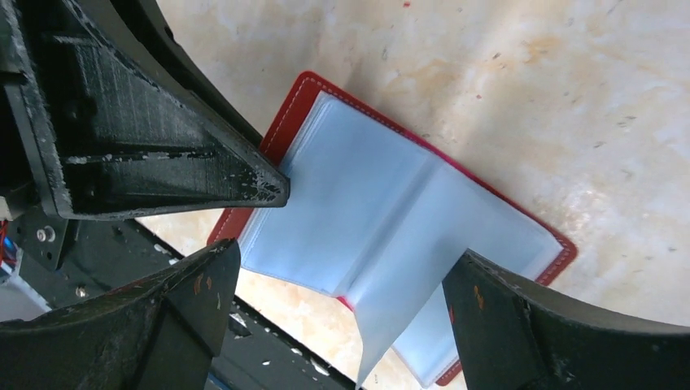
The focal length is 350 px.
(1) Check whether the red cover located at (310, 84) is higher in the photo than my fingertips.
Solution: Yes.
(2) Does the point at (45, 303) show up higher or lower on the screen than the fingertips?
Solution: Lower.
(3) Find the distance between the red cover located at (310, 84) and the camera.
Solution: Roughly 14.9 cm.
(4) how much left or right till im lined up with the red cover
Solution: Left by 1.1 cm.
